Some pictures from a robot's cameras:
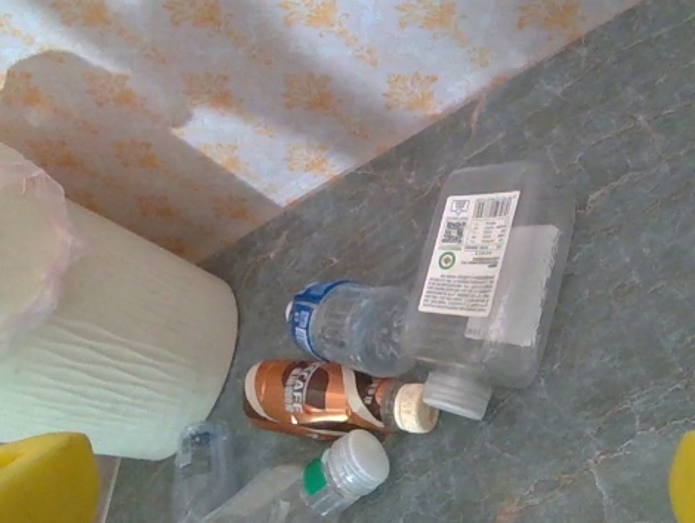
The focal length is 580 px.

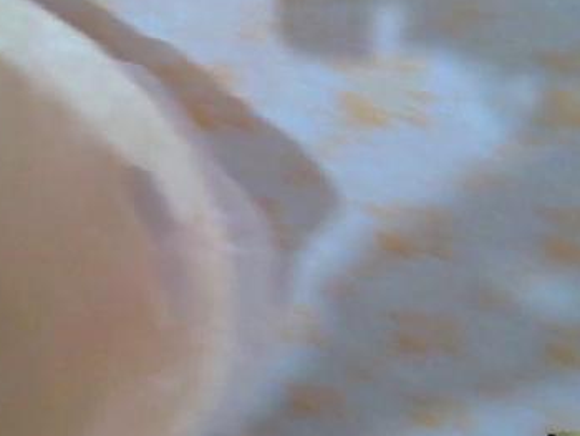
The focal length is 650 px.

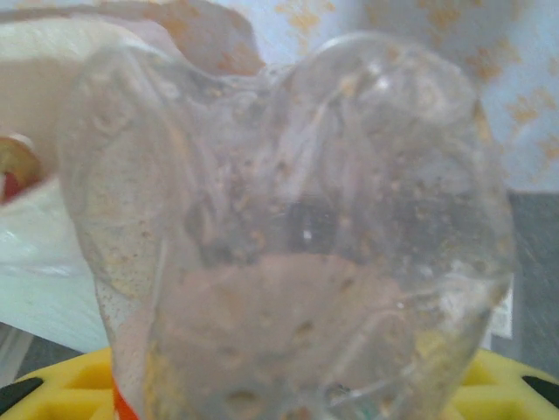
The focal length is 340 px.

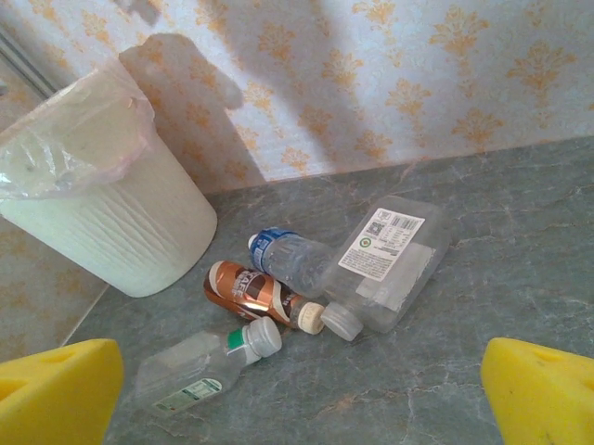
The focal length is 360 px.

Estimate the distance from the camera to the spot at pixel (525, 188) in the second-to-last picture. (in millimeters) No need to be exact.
The spot at pixel (525, 188) in the second-to-last picture has a depth from the camera of 539mm.
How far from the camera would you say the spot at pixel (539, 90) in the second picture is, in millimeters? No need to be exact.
Measured from the camera, the spot at pixel (539, 90) in the second picture is 323mm away.
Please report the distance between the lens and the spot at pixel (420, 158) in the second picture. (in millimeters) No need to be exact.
From where the picture was taken, the spot at pixel (420, 158) in the second picture is about 360mm away.
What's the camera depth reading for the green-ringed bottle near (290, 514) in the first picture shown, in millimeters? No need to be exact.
Seen from the camera, the green-ringed bottle near (290, 514) in the first picture shown lies at a depth of 397mm.
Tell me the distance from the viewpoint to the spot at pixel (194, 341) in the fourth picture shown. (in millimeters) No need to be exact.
The camera depth at the spot at pixel (194, 341) in the fourth picture shown is 400mm.
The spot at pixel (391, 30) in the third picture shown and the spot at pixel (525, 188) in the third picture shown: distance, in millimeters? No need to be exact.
As the crow flies, the spot at pixel (391, 30) in the third picture shown to the spot at pixel (525, 188) in the third picture shown is 360mm.
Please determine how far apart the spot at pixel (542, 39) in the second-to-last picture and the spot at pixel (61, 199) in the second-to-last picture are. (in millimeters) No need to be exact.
The distance of the spot at pixel (542, 39) in the second-to-last picture from the spot at pixel (61, 199) in the second-to-last picture is about 474mm.
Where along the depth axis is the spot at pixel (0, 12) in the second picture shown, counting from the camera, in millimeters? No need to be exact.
The spot at pixel (0, 12) in the second picture shown appears at a camera distance of 281mm.
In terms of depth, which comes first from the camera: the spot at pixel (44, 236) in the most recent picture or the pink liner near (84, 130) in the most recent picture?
Checking the spot at pixel (44, 236) in the most recent picture against the pink liner near (84, 130) in the most recent picture, the one with less depth is the pink liner near (84, 130) in the most recent picture.
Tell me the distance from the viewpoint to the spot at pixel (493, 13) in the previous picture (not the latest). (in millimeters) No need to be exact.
The z-distance from the camera to the spot at pixel (493, 13) in the previous picture (not the latest) is 345mm.
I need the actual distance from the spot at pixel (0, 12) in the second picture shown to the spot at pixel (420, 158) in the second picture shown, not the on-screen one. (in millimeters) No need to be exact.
distance from the spot at pixel (0, 12) in the second picture shown to the spot at pixel (420, 158) in the second picture shown is roughly 223mm
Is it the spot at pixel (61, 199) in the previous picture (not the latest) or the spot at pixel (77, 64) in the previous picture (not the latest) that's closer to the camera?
From the camera's viewpoint, the closer of the spot at pixel (61, 199) in the previous picture (not the latest) and the spot at pixel (77, 64) in the previous picture (not the latest) is the spot at pixel (61, 199) in the previous picture (not the latest).
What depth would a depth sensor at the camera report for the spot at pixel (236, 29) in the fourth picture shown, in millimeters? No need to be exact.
The spot at pixel (236, 29) in the fourth picture shown appears at a camera distance of 480mm.
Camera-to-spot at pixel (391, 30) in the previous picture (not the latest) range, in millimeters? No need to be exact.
The camera is separated from the spot at pixel (391, 30) in the previous picture (not the latest) by 363mm.
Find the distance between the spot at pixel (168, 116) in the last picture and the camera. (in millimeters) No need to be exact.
The spot at pixel (168, 116) in the last picture has a depth from the camera of 660mm.
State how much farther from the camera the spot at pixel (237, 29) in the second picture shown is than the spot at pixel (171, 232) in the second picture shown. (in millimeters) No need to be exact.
Relative to the spot at pixel (171, 232) in the second picture shown, the spot at pixel (237, 29) in the second picture shown is further back by 51mm.
